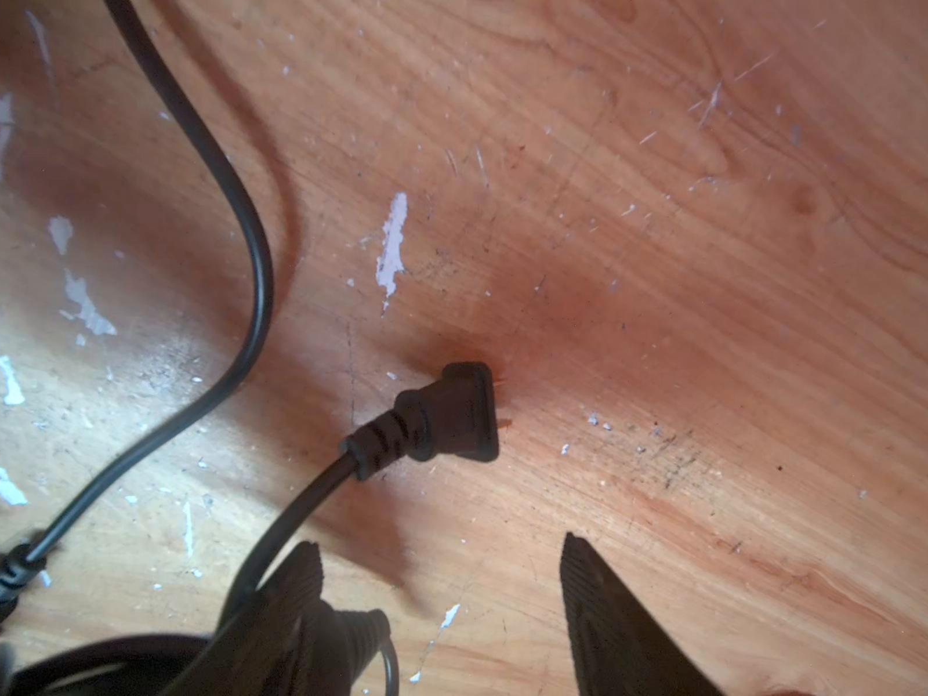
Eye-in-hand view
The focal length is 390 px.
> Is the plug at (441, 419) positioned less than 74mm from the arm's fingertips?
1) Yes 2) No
1
